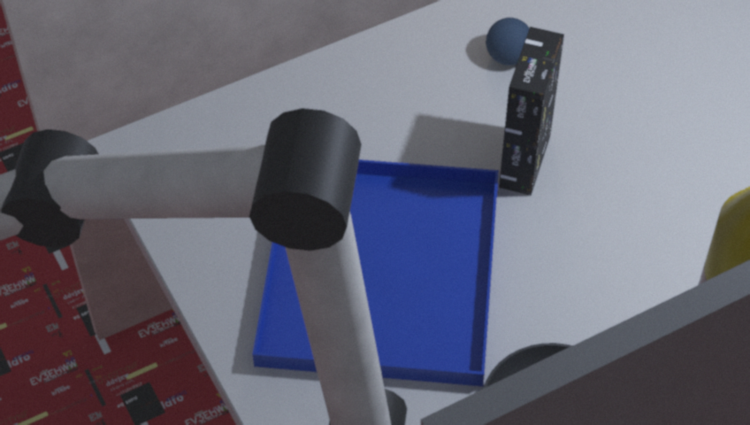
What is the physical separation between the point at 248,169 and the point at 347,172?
7.3 centimetres

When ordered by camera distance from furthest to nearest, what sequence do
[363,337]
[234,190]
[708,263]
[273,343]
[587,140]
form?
[587,140] > [273,343] > [708,263] > [363,337] > [234,190]

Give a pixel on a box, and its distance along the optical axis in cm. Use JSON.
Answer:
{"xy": [530, 110], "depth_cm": 159.7}

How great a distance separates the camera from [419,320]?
1.610 metres

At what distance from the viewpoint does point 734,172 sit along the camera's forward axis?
5.674ft

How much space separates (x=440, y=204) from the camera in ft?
5.580

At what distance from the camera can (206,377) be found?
8.046 ft

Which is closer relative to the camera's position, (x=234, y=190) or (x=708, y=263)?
(x=234, y=190)

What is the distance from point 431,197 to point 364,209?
7.6 centimetres

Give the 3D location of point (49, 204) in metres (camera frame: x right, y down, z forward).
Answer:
(-0.262, -0.006, 1.231)

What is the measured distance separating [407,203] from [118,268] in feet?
2.660

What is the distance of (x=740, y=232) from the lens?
4.506ft

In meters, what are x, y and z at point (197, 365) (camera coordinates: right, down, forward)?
(-0.287, 0.246, 2.466)

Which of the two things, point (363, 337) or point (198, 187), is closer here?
point (198, 187)

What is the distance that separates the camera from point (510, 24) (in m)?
1.790

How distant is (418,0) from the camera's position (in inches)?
88.96

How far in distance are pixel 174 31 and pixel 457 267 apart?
0.619 meters

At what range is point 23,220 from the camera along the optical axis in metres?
1.253

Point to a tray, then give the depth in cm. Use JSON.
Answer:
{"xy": [405, 274], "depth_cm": 164.4}
